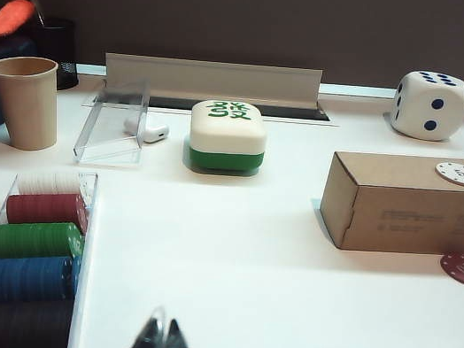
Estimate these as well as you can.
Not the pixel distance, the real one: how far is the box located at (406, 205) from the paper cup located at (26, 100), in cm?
39.4 cm
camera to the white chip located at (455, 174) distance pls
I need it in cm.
35.4 cm
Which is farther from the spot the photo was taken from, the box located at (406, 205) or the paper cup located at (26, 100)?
the paper cup
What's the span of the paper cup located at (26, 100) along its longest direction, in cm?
10.9 cm
